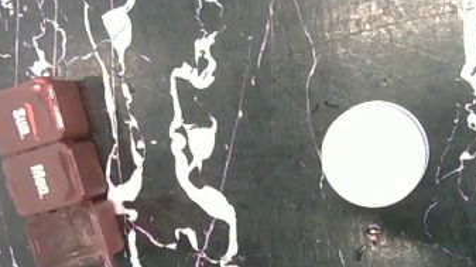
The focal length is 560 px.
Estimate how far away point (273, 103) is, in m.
0.227
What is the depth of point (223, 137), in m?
0.238
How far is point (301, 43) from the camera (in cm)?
21.8
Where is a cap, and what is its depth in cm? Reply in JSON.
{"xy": [376, 154], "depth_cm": 20.6}
